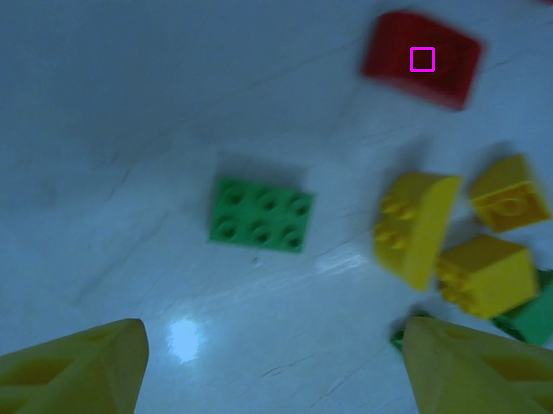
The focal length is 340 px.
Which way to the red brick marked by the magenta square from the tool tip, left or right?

right

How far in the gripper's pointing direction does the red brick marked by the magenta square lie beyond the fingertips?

11.2 cm

